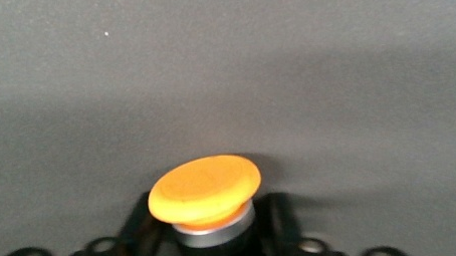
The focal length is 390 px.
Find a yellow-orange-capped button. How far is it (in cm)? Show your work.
Position in the image: (201, 195)
Endpoints: (148, 206), (260, 180)
Span in pixels = √((260 − 148)² + (206 − 180)²) = 115 px
Real span ≈ 3.8 cm
Depth = focal length × real span ÷ span in pixels = 390 × 3.8 ÷ 115 = 12.9 cm
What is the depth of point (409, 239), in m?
0.155
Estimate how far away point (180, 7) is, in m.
0.144
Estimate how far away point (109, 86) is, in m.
0.149
